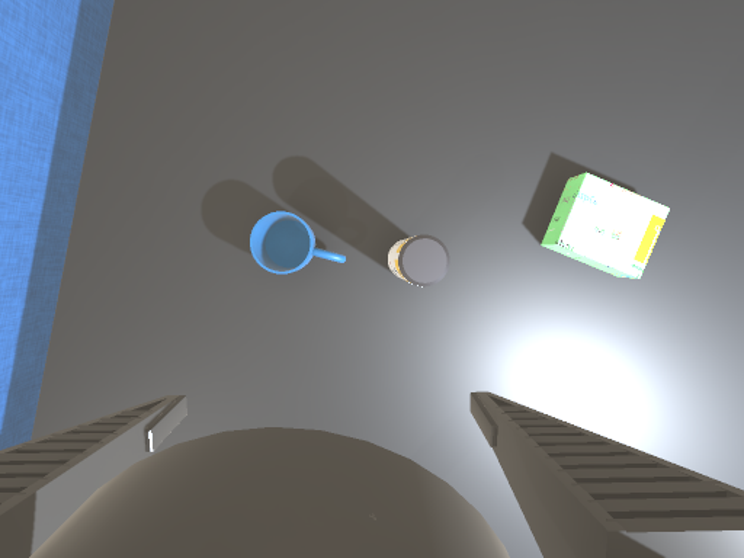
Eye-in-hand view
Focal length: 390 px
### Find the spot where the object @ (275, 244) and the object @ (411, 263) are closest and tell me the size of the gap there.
5.5 cm

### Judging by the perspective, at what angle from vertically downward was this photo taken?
4°

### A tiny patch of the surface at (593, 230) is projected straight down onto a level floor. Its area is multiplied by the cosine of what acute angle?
0°

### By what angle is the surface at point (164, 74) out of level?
0°

